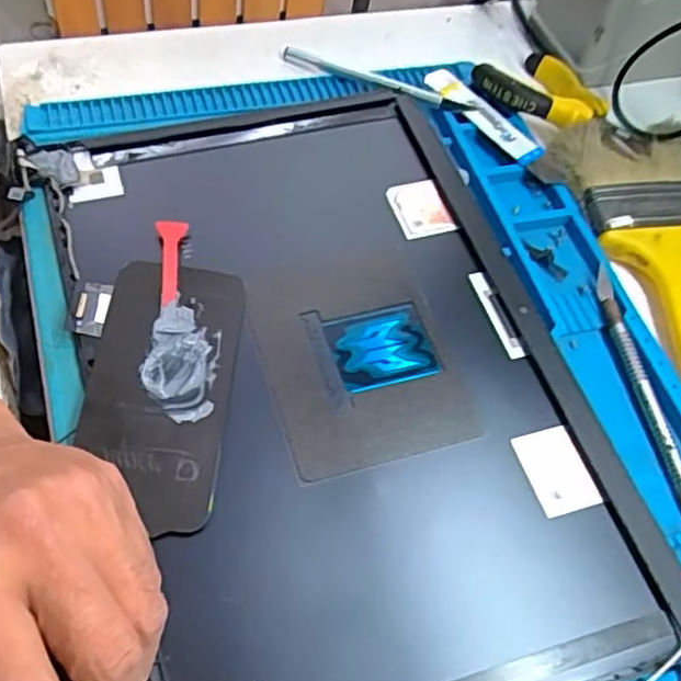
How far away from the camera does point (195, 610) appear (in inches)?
10.41

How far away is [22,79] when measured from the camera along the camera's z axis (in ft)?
1.46

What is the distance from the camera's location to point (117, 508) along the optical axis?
224 mm

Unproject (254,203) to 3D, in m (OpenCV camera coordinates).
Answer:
(-0.051, -0.079, 0.399)

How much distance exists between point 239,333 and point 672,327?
0.794 ft

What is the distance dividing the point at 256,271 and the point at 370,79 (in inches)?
6.76

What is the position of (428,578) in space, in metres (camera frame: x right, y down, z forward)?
(0.039, 0.105, 0.287)

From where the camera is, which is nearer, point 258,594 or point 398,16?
point 258,594

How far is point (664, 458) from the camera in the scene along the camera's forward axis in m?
0.34

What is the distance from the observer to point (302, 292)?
0.36m

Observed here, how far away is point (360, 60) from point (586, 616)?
41.7 centimetres

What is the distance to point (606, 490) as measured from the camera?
1.058 feet

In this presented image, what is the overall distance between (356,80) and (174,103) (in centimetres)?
12.1

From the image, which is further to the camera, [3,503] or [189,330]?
[189,330]

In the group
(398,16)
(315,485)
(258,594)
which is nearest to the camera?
(258,594)

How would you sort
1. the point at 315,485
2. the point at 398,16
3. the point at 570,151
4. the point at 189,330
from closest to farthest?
1. the point at 315,485
2. the point at 189,330
3. the point at 570,151
4. the point at 398,16

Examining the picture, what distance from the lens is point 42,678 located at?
0.18m

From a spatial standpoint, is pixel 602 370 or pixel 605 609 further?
pixel 602 370

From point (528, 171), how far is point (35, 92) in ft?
1.05

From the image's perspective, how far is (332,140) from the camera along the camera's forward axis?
43.3cm

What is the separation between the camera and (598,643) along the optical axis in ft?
0.93

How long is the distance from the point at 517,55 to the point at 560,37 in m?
0.04

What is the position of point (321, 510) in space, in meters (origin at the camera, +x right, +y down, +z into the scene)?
(-0.009, 0.078, 0.297)
